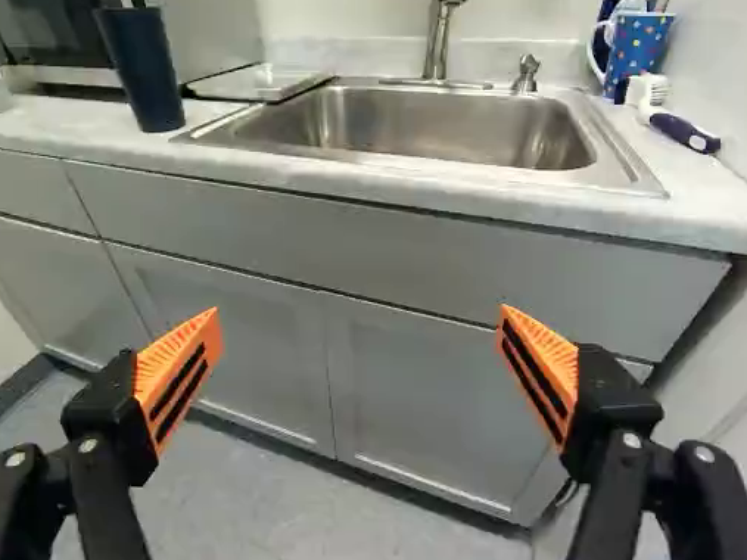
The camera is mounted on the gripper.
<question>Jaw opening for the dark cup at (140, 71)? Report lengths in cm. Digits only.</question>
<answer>7.9</answer>
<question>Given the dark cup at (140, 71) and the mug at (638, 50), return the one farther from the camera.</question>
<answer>mug</answer>
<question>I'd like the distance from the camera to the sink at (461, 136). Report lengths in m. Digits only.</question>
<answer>0.793</answer>
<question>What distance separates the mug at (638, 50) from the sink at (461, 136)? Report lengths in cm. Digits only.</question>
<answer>33.5</answer>
